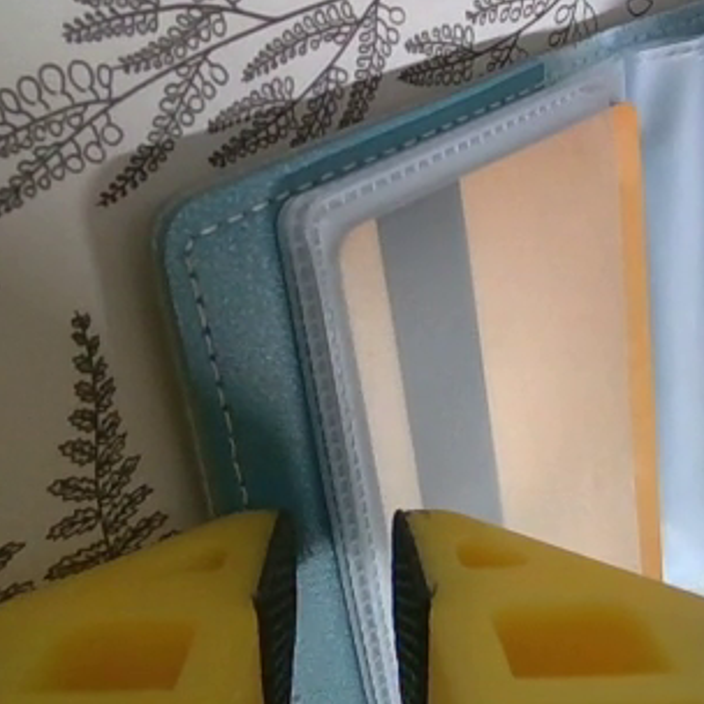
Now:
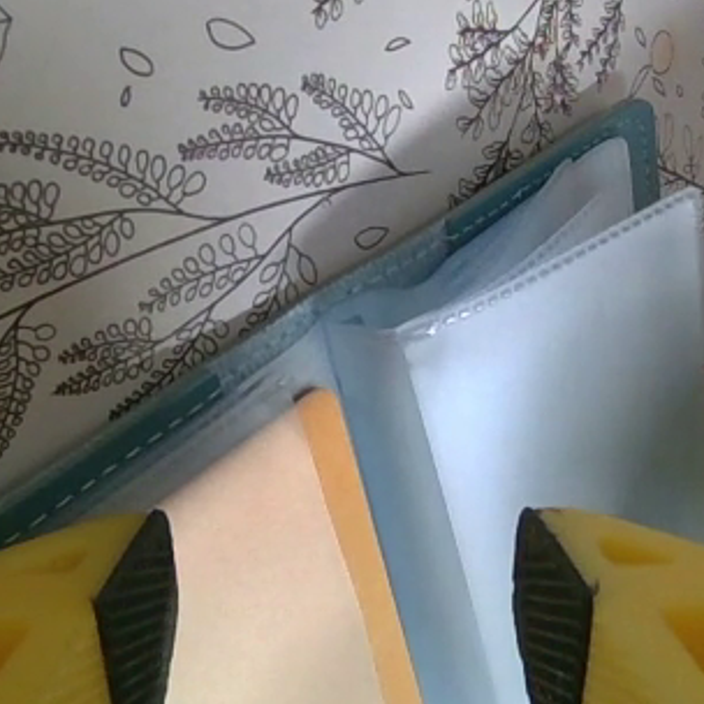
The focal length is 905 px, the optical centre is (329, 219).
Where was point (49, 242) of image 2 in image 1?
out of view
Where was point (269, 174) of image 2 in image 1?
out of view
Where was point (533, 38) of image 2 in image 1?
out of view
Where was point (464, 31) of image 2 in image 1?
out of view
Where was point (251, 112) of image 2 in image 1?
out of view
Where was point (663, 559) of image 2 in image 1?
on the gripper
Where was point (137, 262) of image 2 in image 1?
out of view
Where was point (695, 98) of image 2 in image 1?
out of view
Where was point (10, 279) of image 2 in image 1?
out of view
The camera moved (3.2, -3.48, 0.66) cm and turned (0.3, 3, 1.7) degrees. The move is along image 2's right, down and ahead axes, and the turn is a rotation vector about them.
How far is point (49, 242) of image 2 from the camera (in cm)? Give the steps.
Same point in image 1: out of view, so can't triangulate
Depth by eye: about 9.5 cm
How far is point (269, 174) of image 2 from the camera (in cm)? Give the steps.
Same point in image 1: out of view, so can't triangulate
Depth by eye: about 11.4 cm
